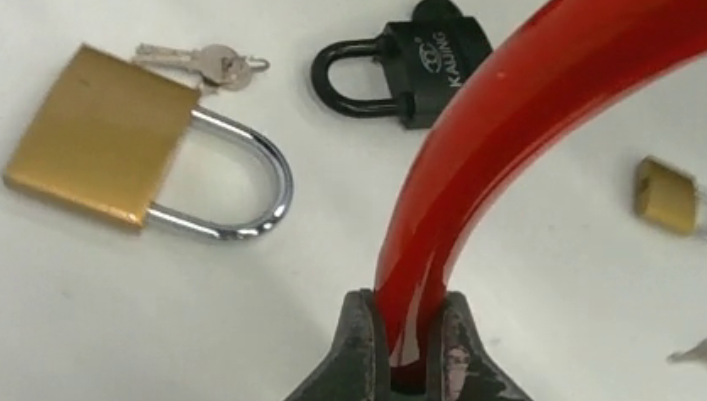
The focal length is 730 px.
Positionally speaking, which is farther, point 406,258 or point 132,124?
point 132,124

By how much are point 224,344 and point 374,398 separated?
0.195m

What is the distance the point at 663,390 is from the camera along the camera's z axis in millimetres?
326

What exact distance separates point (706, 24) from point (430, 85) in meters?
0.272

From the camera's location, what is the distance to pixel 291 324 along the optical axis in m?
0.289

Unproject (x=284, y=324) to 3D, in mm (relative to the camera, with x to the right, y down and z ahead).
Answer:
(-26, 48, 288)

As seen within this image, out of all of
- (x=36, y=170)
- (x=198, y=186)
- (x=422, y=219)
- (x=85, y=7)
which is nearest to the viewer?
(x=422, y=219)

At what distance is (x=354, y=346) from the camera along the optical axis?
11.1 centimetres

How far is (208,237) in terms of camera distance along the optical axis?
295mm

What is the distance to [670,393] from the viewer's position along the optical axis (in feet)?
1.070

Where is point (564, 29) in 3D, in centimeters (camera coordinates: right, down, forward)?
(2.3, -1.8, 7.7)

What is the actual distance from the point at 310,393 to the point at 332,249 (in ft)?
0.705

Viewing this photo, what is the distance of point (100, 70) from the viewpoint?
298mm

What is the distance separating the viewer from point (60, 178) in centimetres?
27.4

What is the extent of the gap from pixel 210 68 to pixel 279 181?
0.063 meters

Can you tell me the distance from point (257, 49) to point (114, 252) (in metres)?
0.118

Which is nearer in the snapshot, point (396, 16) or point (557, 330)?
point (557, 330)

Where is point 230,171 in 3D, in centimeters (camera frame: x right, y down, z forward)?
(-5.0, -1.2, 31.2)

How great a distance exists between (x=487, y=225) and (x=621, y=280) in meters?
0.074

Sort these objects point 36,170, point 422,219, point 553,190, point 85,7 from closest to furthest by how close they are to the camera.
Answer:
1. point 422,219
2. point 36,170
3. point 85,7
4. point 553,190

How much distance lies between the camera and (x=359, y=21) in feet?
1.222

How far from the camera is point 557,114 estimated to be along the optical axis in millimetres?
84

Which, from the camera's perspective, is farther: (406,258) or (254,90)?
(254,90)
